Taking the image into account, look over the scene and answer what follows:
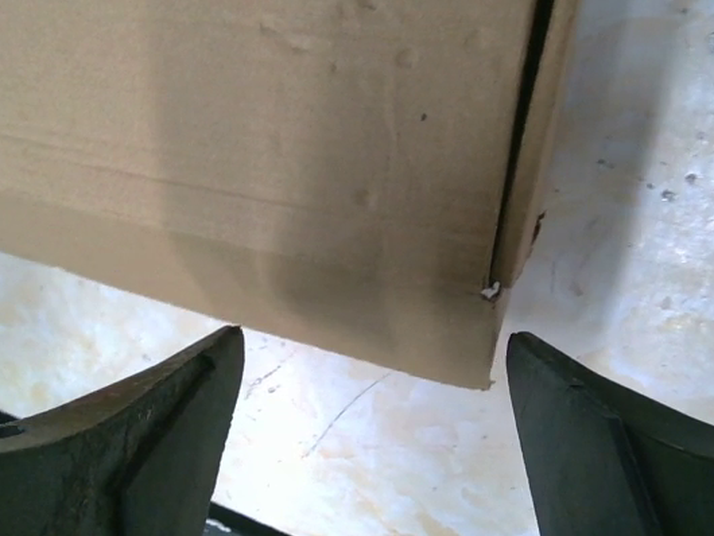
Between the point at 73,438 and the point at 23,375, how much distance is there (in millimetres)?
304

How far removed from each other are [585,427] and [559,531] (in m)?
0.029

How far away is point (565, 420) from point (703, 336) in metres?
0.094

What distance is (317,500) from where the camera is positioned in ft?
0.870

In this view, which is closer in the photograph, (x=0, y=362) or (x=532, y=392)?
(x=532, y=392)

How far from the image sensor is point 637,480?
0.073 metres

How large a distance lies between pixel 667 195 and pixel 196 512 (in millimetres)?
153

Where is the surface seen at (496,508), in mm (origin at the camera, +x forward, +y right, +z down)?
(222, 60, 103)

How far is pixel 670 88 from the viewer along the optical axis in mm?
143

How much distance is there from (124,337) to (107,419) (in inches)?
8.23

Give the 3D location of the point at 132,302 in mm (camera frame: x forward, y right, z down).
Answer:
(262, -110, 17)

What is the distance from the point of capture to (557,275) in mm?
175

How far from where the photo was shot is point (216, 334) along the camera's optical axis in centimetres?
13.6

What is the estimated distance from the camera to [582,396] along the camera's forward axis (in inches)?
3.66

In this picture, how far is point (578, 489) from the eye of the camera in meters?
0.095

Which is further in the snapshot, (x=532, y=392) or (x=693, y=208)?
(x=693, y=208)

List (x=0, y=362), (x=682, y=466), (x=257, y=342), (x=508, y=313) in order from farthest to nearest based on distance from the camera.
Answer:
(x=0, y=362) → (x=257, y=342) → (x=508, y=313) → (x=682, y=466)

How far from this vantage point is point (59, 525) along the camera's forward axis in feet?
0.218

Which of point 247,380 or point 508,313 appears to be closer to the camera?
point 508,313

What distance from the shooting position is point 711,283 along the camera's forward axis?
0.514ft

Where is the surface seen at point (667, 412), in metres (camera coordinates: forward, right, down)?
(0.085, 0.052, 0.024)

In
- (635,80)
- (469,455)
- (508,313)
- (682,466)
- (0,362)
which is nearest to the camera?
(682,466)

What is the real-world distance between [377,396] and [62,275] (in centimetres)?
17.6
